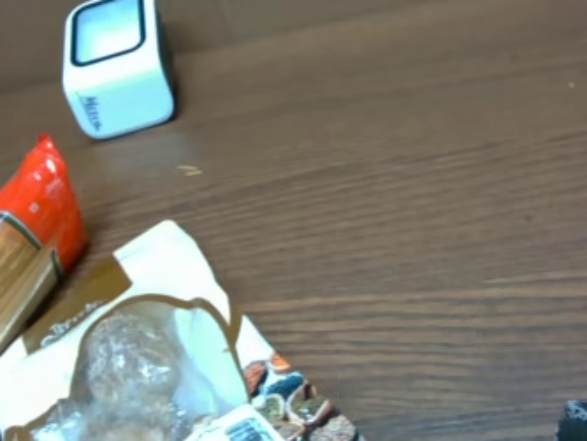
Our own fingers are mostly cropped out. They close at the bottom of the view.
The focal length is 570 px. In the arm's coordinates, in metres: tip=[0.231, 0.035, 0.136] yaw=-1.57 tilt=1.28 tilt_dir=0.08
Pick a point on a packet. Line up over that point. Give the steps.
Packet: pixel (176, 438)
Going straight down, the gripper lands: below the picture
Gap right in the picture ≈ -0.074 m
Gap up in the picture ≈ 0.070 m
Picture right, in the arm's axes = (cos(yaw), sin(yaw)) = (cos(-1.57), sin(-1.57)) = (0.001, -1.000)
Picture up, in the arm's axes = (-sin(yaw), cos(yaw)) = (1.000, 0.001)
Move = gap right * picture right + gap up * picture up = -0.074 * (0.001, -1.000) + 0.070 * (1.000, 0.001) = (0.070, 0.074) m
Goal = tip + move = (0.231, 0.035) + (0.070, 0.074) = (0.301, 0.109) m
Distance to move = sqrt(0.070^2 + 0.074^2) = 0.102 m
Lined up already (within 0.02 m)? 0.102 >= 0.02, so no
